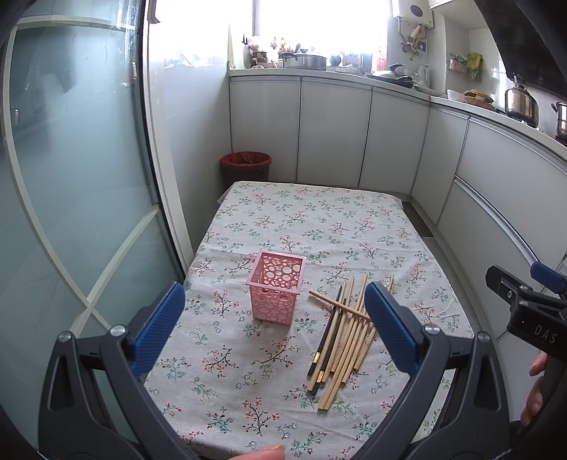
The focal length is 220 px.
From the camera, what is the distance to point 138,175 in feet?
1.12

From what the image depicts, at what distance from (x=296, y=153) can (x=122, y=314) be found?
115.9 cm

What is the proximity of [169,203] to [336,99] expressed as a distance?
1027 mm

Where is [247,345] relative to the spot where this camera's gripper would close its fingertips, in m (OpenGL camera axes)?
(-0.042, -0.160, -0.175)

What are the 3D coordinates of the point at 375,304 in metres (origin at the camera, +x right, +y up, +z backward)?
(0.050, -0.040, -0.094)

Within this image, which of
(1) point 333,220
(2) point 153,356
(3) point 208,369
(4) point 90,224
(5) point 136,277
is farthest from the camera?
(1) point 333,220

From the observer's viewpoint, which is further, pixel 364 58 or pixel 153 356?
pixel 364 58

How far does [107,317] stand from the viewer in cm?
24.1

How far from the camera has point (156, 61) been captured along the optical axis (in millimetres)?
281

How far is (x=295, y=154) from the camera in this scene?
4.010 feet

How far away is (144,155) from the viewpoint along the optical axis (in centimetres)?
34.2

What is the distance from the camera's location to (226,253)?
48.0 cm

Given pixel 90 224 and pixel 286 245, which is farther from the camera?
pixel 286 245

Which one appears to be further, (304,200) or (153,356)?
(304,200)

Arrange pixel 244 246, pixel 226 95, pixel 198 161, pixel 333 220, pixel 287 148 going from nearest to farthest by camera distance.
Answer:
1. pixel 244 246
2. pixel 333 220
3. pixel 198 161
4. pixel 226 95
5. pixel 287 148

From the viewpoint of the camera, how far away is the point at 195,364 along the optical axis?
10.51 inches

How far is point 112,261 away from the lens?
273 mm

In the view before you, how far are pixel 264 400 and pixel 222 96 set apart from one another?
1185 millimetres

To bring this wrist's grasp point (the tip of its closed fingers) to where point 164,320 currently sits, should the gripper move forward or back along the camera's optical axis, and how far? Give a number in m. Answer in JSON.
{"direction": "back", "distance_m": 0.049}

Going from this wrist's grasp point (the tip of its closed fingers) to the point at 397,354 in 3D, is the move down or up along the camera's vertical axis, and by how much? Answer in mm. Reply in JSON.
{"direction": "down", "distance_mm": 19}

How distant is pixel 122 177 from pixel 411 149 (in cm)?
141.7

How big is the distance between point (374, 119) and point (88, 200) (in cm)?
129.1

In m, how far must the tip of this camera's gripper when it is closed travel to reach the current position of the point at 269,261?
0.23

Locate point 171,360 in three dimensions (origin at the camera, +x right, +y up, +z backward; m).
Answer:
(-0.161, -0.216, -0.264)

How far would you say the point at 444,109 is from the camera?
0.79 meters

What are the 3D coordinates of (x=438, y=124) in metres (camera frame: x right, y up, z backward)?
(0.931, 0.562, -0.879)

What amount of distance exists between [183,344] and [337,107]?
3.998 ft
